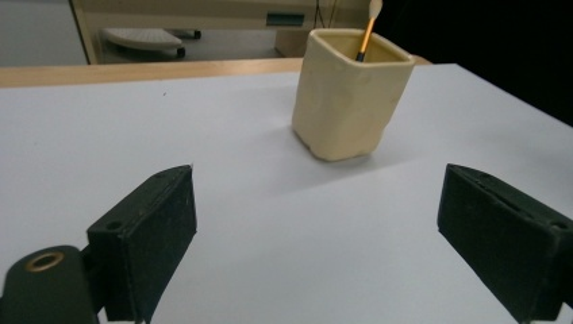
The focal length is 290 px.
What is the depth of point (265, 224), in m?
0.23
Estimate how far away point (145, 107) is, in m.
0.32
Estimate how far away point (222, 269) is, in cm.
20.0
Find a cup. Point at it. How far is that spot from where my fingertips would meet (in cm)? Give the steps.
Where the fingertips would meet: at (311, 181), depth ≈ 11.4 cm
Cup: at (349, 91), depth ≈ 24.3 cm
Forward = object depth - fingertip depth = 24.3 - 11.4 = 12.9 cm
Right of the fingertips ≈ 4.2 cm
Down from the fingertips ≈ -6.6 cm
Straight-line distance = √(forward² + right² + down²) = √(12.9² + 4.2² + (-6.6)²) = 15.1 cm
